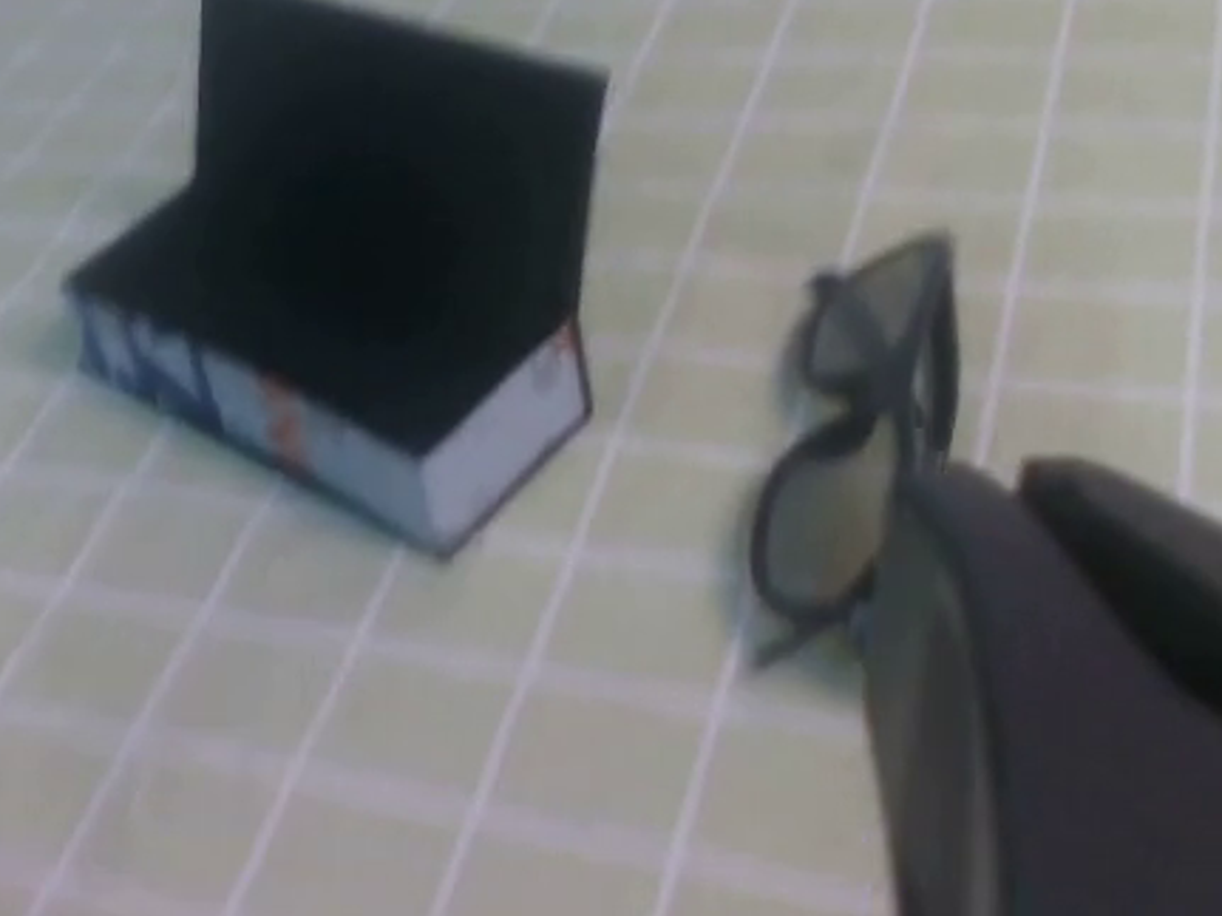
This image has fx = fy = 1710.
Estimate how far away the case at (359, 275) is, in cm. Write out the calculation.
Physical span ≈ 14.0 cm
Edge pixels: (275, 465), (466, 38)
Span in pixels = √((466 − 275)² + (465 − 38)²) = 468 px
Depth = focal length × physical span ÷ span in pixels = 1710 × 14.0 ÷ 468 = 51.2 cm
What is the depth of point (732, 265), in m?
0.546
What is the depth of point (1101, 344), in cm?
48.4
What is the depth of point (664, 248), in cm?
56.2
